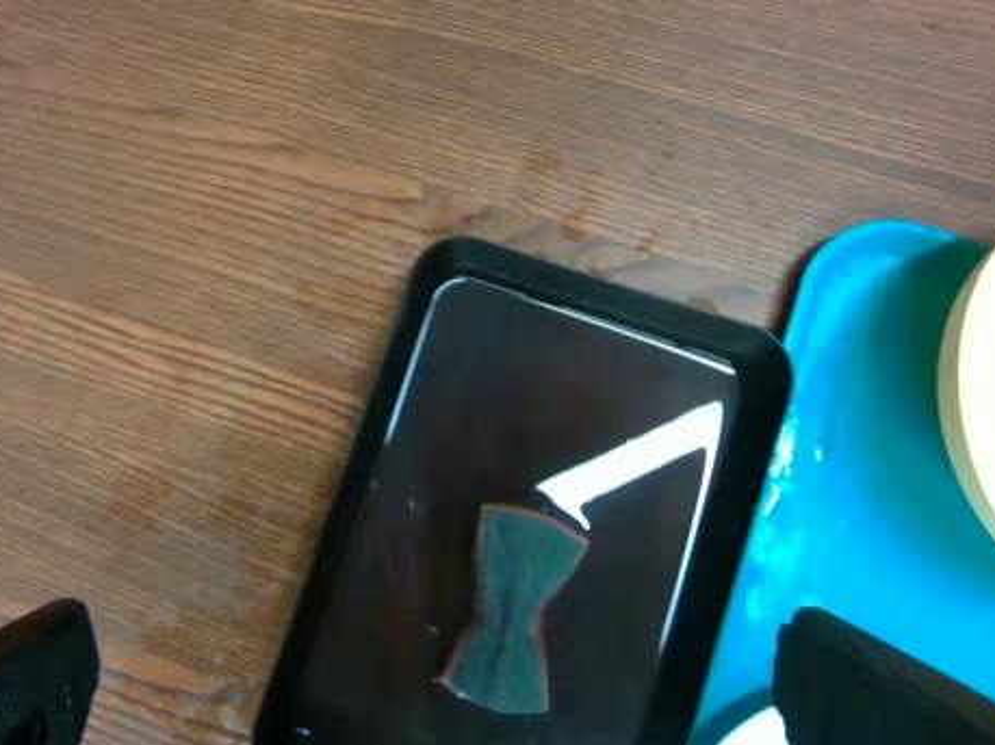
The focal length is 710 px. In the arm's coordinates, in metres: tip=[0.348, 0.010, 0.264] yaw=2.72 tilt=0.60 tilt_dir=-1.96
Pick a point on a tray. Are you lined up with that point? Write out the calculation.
Tray: pixel (872, 549)
Going straight down, the gripper lands at: (448, 531)
Offset right in the picture ≈ 0.213 m
Offset up in the picture ≈ -0.009 m
Picture right, in the arm's axes = (cos(yaw), sin(yaw)) = (cos(2.72), sin(2.72)) = (-0.912, 0.409)
Picture up, in the arm's axes = (-sin(yaw), cos(yaw)) = (-0.409, -0.912)
Move = offset right · picture right + offset up · picture up = 0.213 · (-0.912, 0.409) + (-0.009) · (-0.409, -0.912) = (-0.191, 0.095) m
Goal = tip + move = (0.348, 0.010) + (-0.191, 0.095) = (0.157, 0.105) m
Distance to move = √((-0.191)² + 0.095²) = 0.213 m
Lined up (within 0.02 m)? 0.213 ≥ 0.02, so no
